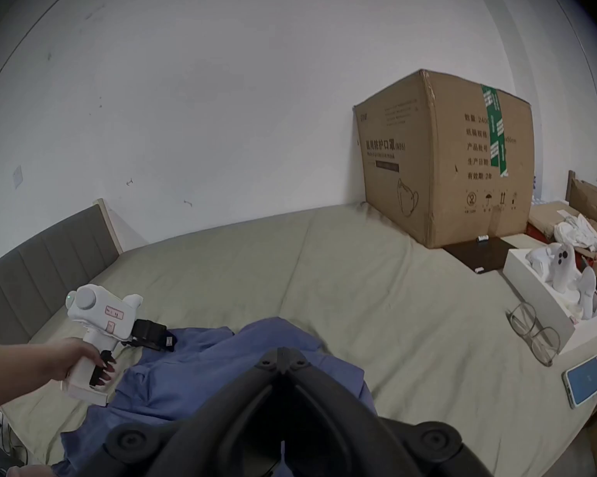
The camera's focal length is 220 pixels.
which is deeper the surface at (359, 189) or the surface at (122, 289) Answer: I'd go with the surface at (359, 189).
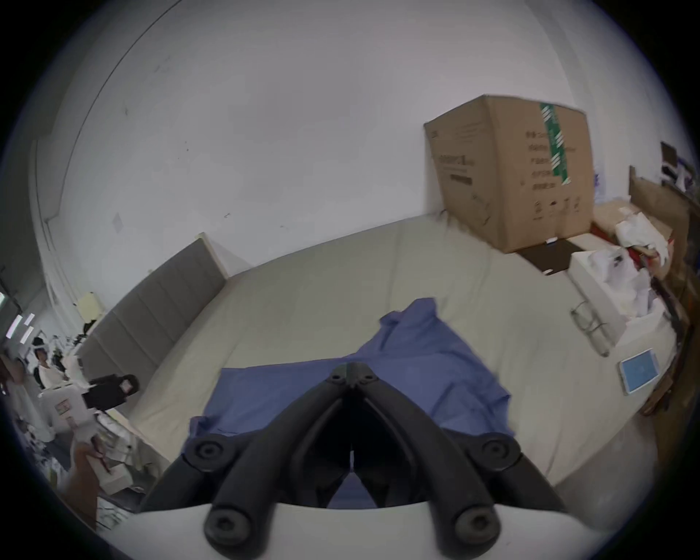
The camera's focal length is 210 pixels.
which is deeper the surface at (185, 204) or the surface at (219, 395) Answer: I'd go with the surface at (185, 204).
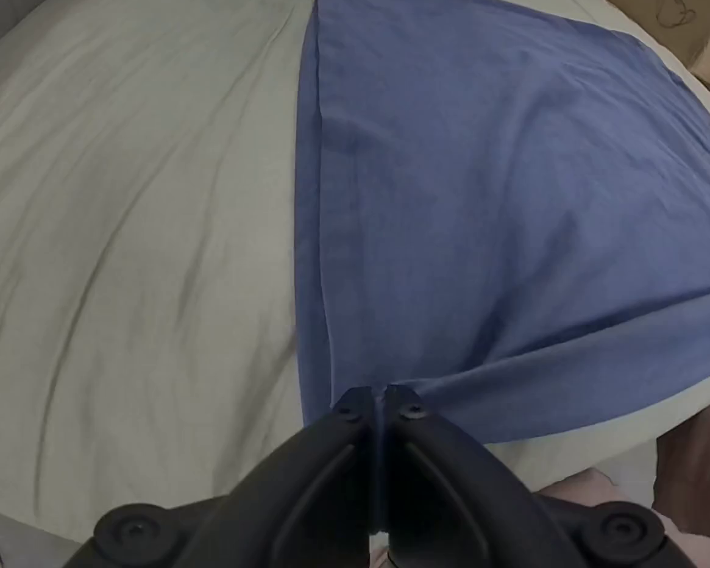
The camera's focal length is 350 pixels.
which is deeper the surface at (107, 88) or the surface at (642, 31) Answer: I'd go with the surface at (642, 31).
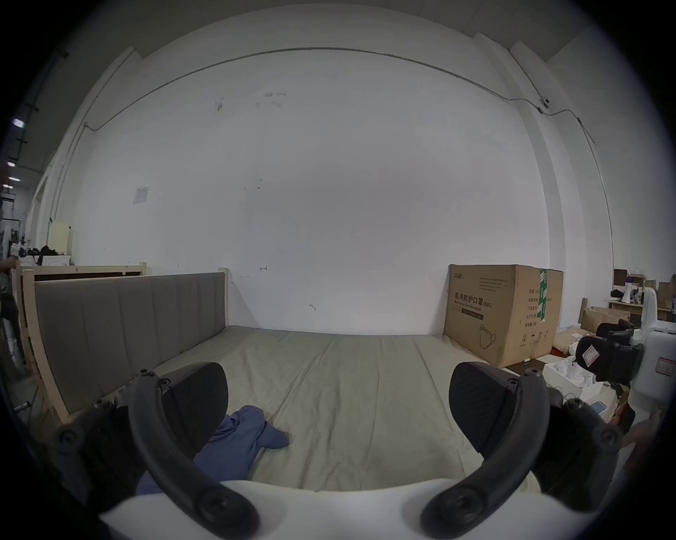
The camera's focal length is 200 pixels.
which is deeper the surface at (492, 365) or the surface at (379, 228) Answer: I'd go with the surface at (379, 228).
